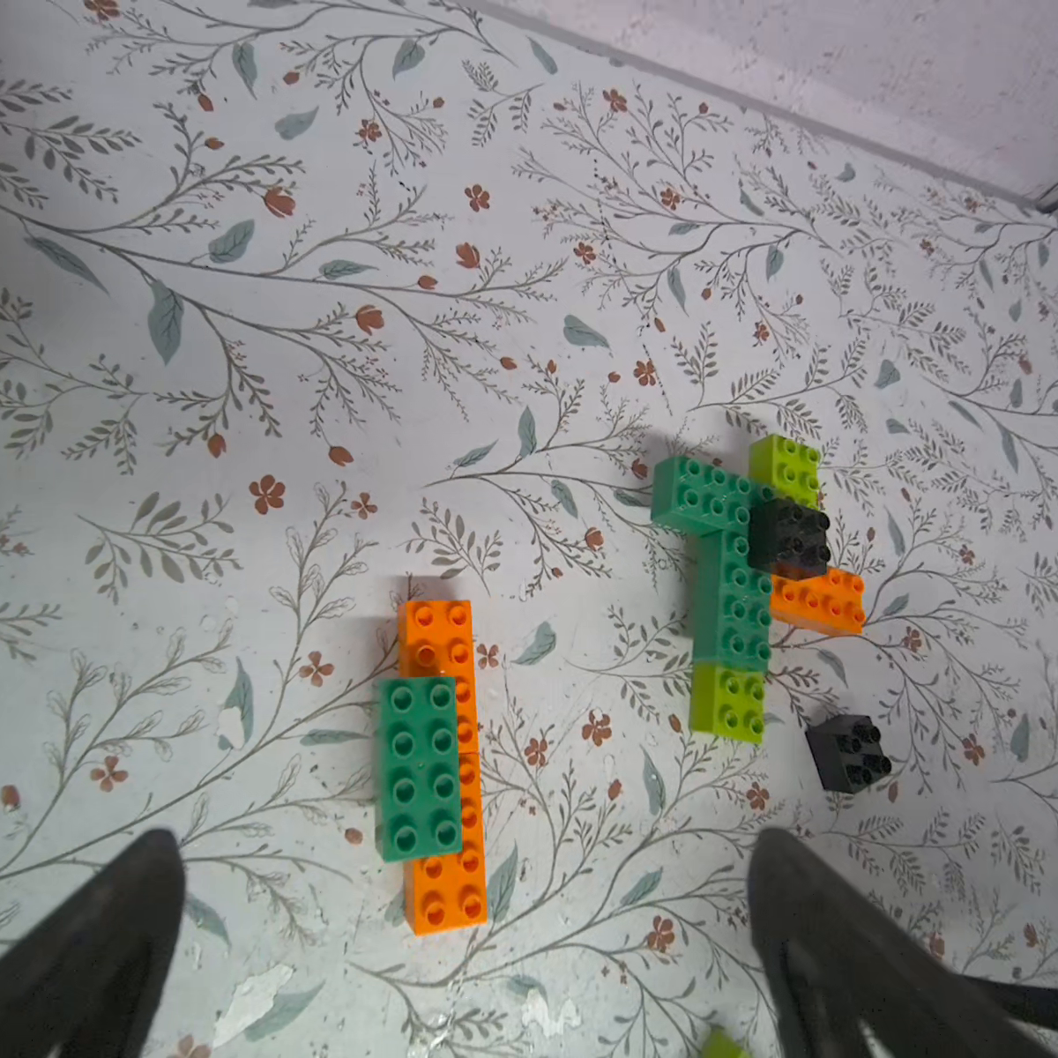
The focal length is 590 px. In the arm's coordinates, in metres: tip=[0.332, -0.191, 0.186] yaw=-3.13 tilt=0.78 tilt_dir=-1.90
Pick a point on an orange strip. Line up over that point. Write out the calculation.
Orange strip: at (447, 893)
Where the gripper would land: (342, 751)
Error right in the picture: about 0.043 m
Error up in the picture: about -0.053 m
Picture right, in the arm's axes = (cos(yaw), sin(yaw)) = (cos(-3.13), sin(-3.13)) = (-1.000, -0.012)
Picture up, in the arm's axes = (-sin(yaw), cos(yaw)) = (0.012, -1.000)
Move = error right * picture right + error up * picture up = 0.043 * (-1.000, -0.012) + (-0.053) * (0.012, -1.000) = (-0.044, 0.052) m
Goal = tip + move = (0.332, -0.191) + (-0.044, 0.052) = (0.288, -0.139) m
Length of the move = sqrt((-0.044)^2 + 0.052^2) = 0.068 m
Already lined up (within 0.02 m)? 0.068 >= 0.02, so no
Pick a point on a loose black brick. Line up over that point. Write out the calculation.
Loose black brick: at (847, 753)
Where the gripper would land: (342, 751)
Error right in the picture: about 0.277 m
Error up in the picture: about -0.008 m
Picture right, in the arm's axes = (cos(yaw), sin(yaw)) = (cos(-3.13), sin(-3.13)) = (-1.000, -0.012)
Picture up, in the arm's axes = (-sin(yaw), cos(yaw)) = (0.012, -1.000)
Move = error right * picture right + error up * picture up = 0.277 * (-1.000, -0.012) + (-0.008) * (0.012, -1.000) = (-0.277, 0.005) m
Goal = tip + move = (0.332, -0.191) + (-0.277, 0.005) = (0.055, -0.186) m
Length of the move = sqrt((-0.277)^2 + 0.005^2) = 0.277 m
Already lined up (within 0.02 m)? 0.277 >= 0.02, so no
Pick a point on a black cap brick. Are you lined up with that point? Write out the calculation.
Black cap brick: at (789, 536)
Where the gripper would land: (342, 751)
Error right in the picture: about 0.216 m
Error up in the picture: about 0.097 m
Picture right, in the arm's axes = (cos(yaw), sin(yaw)) = (cos(-3.13), sin(-3.13)) = (-1.000, -0.012)
Picture up, in the arm's axes = (-sin(yaw), cos(yaw)) = (0.012, -1.000)
Move = error right * picture right + error up * picture up = 0.216 * (-1.000, -0.012) + 0.097 * (0.012, -1.000) = (-0.215, -0.100) m
Goal = tip + move = (0.332, -0.191) + (-0.215, -0.100) = (0.117, -0.291) m
Length of the move = sqrt((-0.215)^2 + (-0.100)^2) = 0.237 m
Lined up (within 0.02 m)? 0.237 >= 0.02, so no
